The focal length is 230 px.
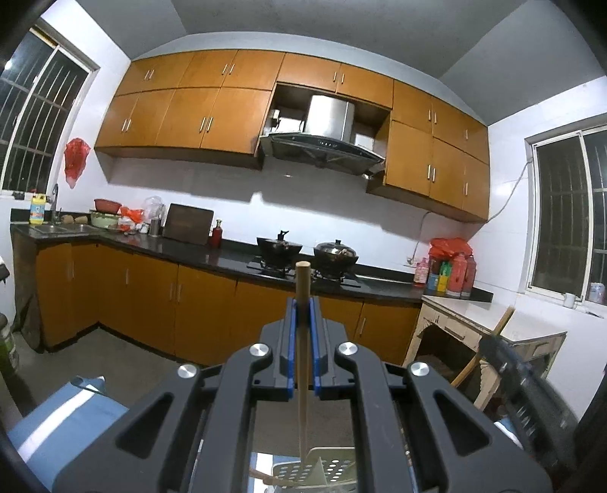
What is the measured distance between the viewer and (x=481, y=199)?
1595 millimetres

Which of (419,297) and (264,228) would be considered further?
(264,228)

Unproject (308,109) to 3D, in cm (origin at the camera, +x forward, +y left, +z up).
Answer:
(153.2, -4.3, 103.6)

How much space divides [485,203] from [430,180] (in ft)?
2.24

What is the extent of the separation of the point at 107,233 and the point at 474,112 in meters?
3.55

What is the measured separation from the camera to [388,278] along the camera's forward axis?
1935mm

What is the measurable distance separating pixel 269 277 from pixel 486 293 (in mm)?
1779

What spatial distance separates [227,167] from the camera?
181.7cm

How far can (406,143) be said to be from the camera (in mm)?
1514

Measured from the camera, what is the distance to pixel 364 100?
1.49 m

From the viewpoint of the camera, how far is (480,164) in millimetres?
1576

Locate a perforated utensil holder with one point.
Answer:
(326,465)

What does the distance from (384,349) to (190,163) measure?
2131 mm

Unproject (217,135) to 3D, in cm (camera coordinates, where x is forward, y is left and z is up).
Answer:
(142.9, 60.1, 79.1)

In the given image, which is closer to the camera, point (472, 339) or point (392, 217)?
point (472, 339)

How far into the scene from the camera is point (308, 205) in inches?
73.72

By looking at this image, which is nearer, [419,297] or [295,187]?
[419,297]

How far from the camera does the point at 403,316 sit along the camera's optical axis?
4.499ft
